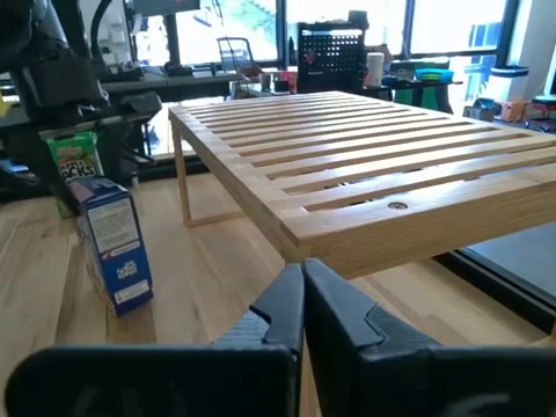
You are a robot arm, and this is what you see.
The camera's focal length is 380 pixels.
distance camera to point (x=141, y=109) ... 37.0 cm
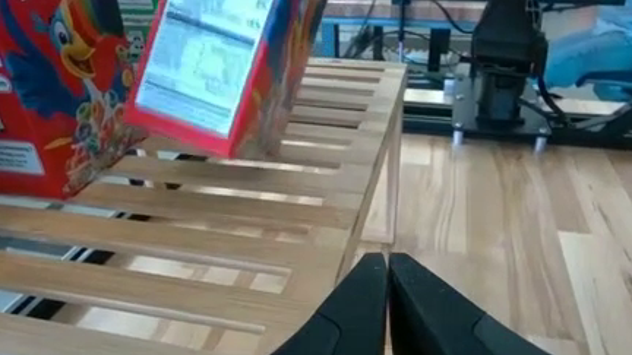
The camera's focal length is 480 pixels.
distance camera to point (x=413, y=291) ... 8.1 cm
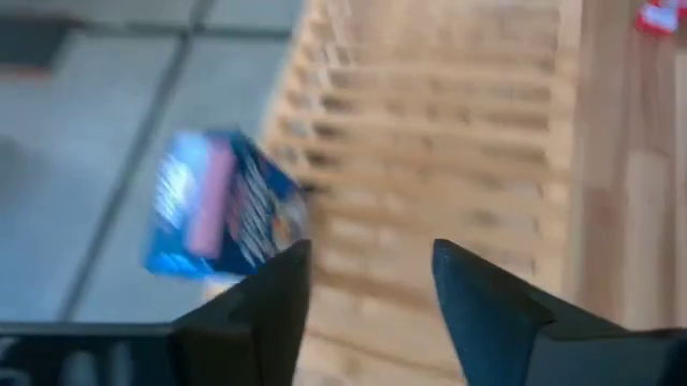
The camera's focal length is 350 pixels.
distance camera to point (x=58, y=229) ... 163.5 cm
